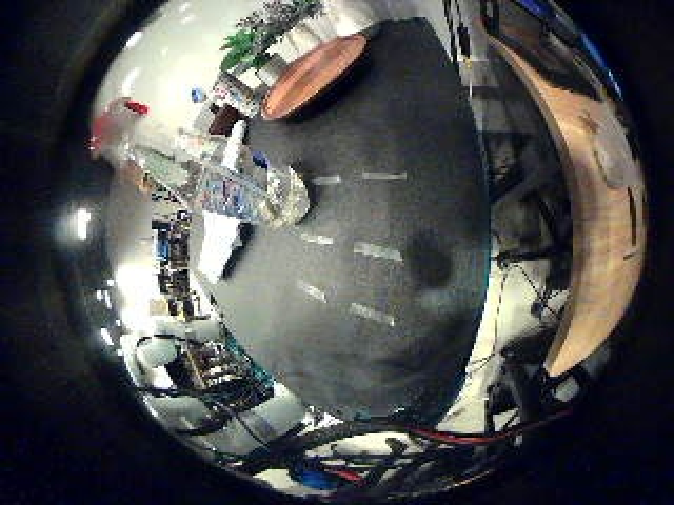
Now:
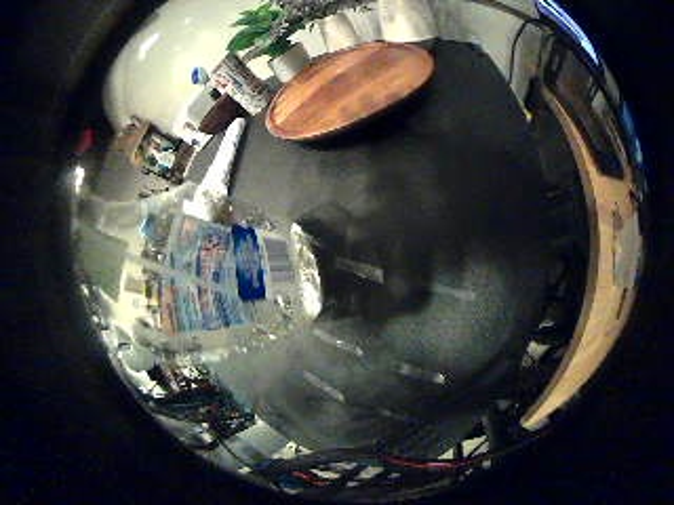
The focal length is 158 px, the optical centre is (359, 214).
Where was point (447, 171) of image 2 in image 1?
[378, 106]
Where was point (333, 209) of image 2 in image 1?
[309, 151]
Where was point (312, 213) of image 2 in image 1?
[297, 158]
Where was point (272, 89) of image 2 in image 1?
[262, 94]
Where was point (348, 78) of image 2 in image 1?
[312, 71]
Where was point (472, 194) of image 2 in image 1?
[396, 113]
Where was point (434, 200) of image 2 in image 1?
[370, 125]
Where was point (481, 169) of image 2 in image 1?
[403, 98]
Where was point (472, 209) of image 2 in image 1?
[396, 122]
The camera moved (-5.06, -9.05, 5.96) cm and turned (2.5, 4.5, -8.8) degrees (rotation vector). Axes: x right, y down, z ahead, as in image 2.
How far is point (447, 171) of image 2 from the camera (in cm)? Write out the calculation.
Match in image 1: (378, 106)
Lens distortion: too large to triangulate
Depth by eye ~ 13.3 cm
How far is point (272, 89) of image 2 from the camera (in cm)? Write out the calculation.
Match in image 1: (262, 94)
Lens distortion: too large to triangulate
Depth by eye ~ 35.9 cm
